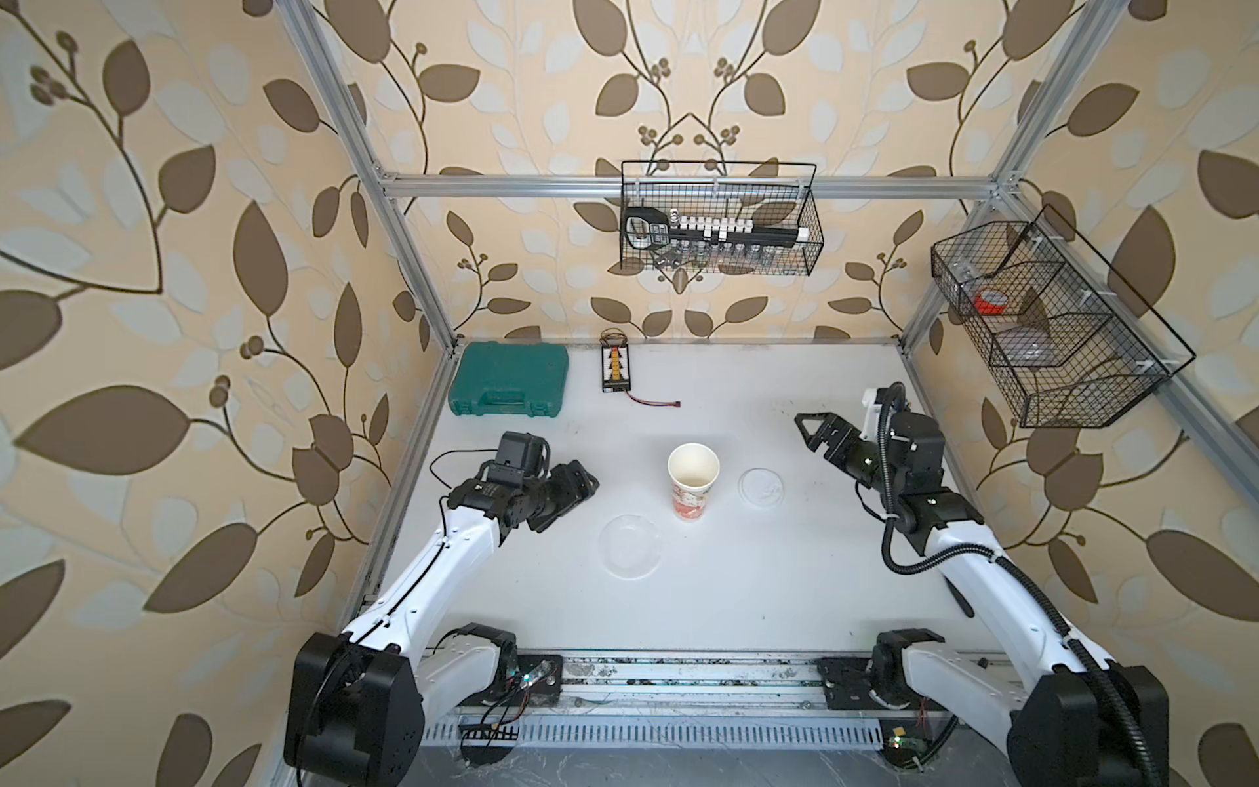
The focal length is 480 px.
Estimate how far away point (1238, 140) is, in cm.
57.1
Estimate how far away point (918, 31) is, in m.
0.760
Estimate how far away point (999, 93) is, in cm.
82.7
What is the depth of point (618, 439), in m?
1.134
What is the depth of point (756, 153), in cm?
90.2
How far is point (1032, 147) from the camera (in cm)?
86.3
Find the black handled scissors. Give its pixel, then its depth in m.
(652, 216), 0.820 m
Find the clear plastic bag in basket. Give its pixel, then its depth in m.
(1021, 345), 0.810 m
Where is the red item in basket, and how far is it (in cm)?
(985, 307), 83.1 cm
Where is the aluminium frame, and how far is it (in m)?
(1229, 435), 0.556 m
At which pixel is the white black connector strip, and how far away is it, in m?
(696, 225), 0.830 m
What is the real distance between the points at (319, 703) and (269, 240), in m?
0.639
